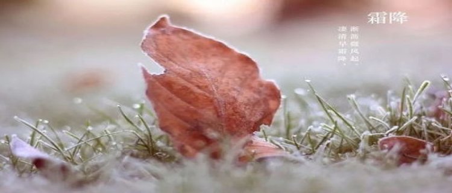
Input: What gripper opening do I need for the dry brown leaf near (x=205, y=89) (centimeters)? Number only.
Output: 4.3
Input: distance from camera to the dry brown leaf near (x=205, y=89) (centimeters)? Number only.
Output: 40.2
